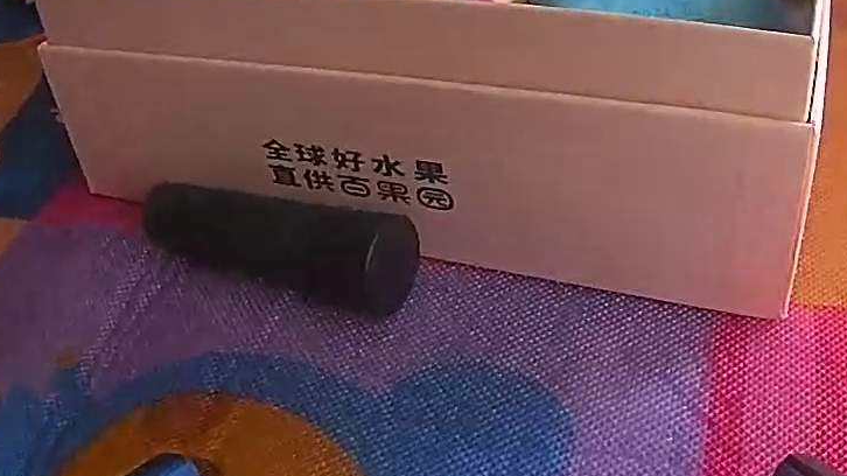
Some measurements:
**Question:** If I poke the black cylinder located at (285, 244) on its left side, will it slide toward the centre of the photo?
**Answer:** Yes

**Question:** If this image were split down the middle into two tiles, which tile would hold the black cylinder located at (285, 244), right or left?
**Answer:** Left

